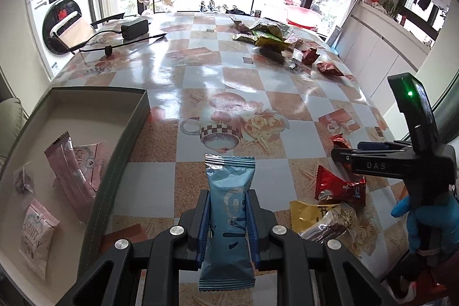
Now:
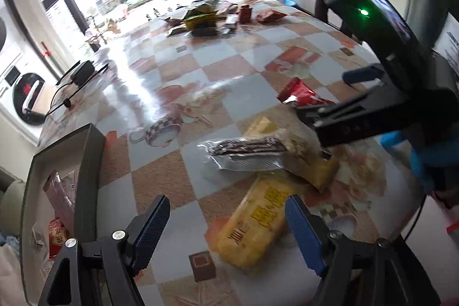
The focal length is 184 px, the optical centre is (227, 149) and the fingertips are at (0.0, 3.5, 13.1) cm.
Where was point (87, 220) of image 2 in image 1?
[109, 193]
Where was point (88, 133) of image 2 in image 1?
[140, 99]
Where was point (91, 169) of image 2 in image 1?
[130, 139]
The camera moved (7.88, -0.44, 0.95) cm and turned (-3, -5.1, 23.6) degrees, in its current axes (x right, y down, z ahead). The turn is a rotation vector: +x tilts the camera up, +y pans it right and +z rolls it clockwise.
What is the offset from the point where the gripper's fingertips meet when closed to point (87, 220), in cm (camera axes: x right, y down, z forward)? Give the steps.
Match in image 1: (109, 193)
Lens distortion: too large to triangulate
Depth ≈ 14.6 cm
Right of the camera ≈ -15.2 cm
Down from the camera ≈ 7.6 cm
From the fingertips = (right, down, depth) − fingertips = (-15.2, 7.6, 14.6) − (0.0, 3.5, 13.1) = (-15.2, 4.1, 1.5) cm
Between the fingers? no
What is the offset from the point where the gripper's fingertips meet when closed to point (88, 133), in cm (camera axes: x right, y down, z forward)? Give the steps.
Match in image 1: (140, 99)
Lens distortion: too large to triangulate
Depth ≈ 18.6 cm
Right of the camera ≈ -17.8 cm
Down from the camera ≈ -2.1 cm
From the fingertips = (right, down, depth) − fingertips = (-17.8, -2.1, 18.6) − (0.0, 3.5, 13.1) = (-17.8, -5.6, 5.5) cm
Between the fingers? no
